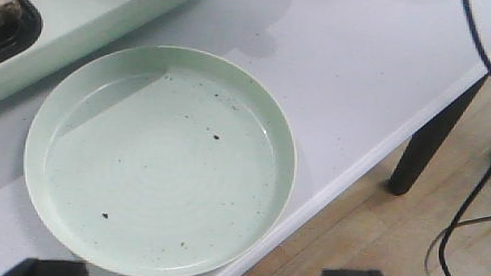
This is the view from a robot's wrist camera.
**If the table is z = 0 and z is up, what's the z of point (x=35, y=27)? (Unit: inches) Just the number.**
2.4

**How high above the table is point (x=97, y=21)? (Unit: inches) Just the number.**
2.2

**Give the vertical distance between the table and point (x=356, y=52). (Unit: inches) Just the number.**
0.0

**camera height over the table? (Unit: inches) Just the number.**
13.5

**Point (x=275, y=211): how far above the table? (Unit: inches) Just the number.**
0.6

